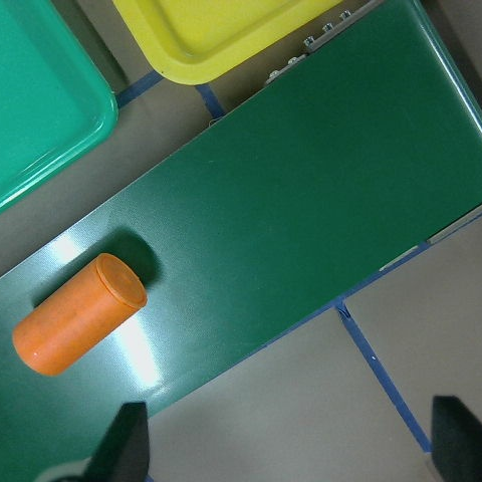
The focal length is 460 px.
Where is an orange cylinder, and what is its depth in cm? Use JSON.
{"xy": [103, 293], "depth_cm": 30.5}
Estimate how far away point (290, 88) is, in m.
0.30
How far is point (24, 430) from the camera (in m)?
0.35
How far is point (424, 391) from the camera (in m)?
0.43
